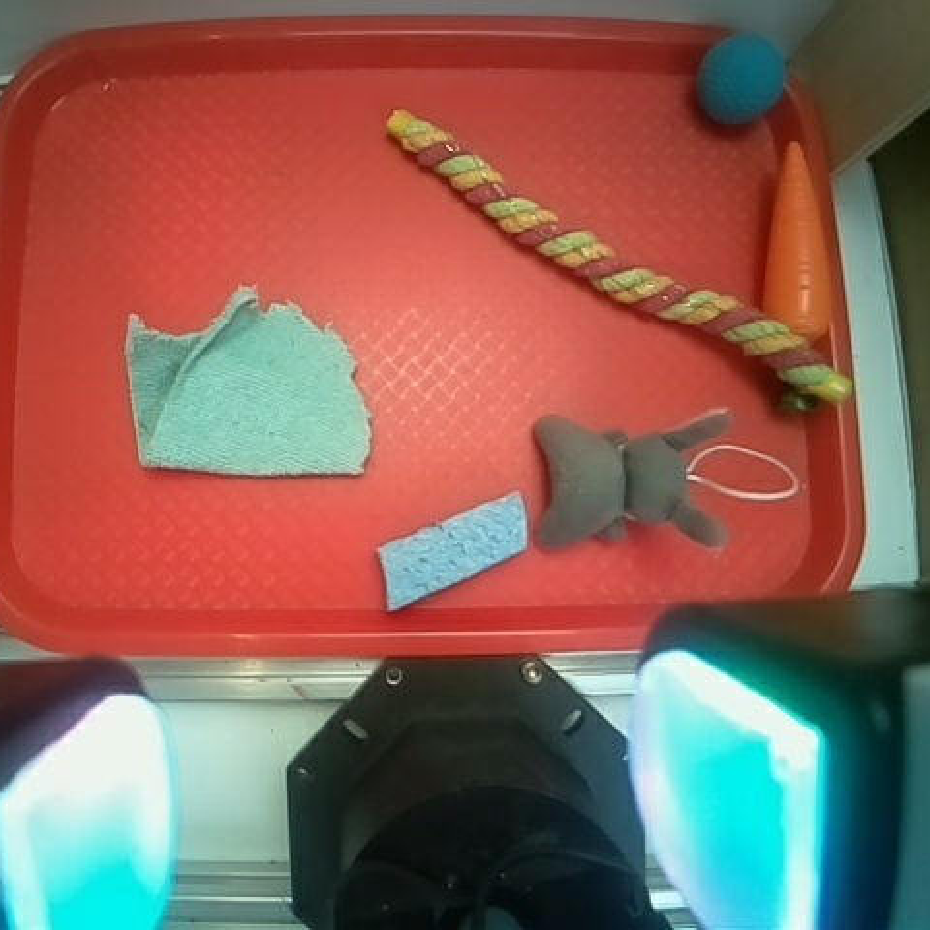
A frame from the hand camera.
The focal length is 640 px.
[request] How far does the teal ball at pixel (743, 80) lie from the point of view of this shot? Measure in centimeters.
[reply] 28.6 centimeters or so.
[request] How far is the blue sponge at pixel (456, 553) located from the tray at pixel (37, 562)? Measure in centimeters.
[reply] It comes to 19.3 centimeters.
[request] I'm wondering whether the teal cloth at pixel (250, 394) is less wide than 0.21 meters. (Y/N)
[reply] Y.
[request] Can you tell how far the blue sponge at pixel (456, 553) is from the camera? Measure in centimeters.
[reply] The camera is 27.2 centimeters from the blue sponge at pixel (456, 553).
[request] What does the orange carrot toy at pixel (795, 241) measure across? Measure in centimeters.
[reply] I'd say 2.6 centimeters.
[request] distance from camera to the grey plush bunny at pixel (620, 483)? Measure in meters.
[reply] 0.266 meters.
